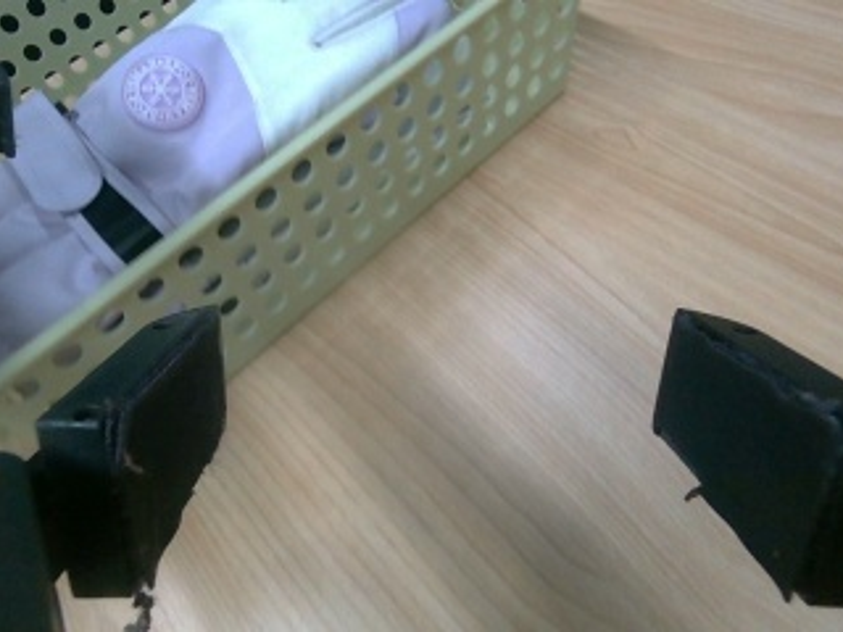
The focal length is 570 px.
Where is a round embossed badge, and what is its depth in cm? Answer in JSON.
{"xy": [164, 90], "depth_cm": 21.8}
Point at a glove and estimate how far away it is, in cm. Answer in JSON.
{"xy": [235, 77], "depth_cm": 22.2}
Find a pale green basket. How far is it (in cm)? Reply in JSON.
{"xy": [285, 235], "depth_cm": 19.8}
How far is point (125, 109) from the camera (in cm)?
21.7
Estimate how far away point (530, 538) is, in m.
0.184
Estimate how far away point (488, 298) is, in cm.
23.0
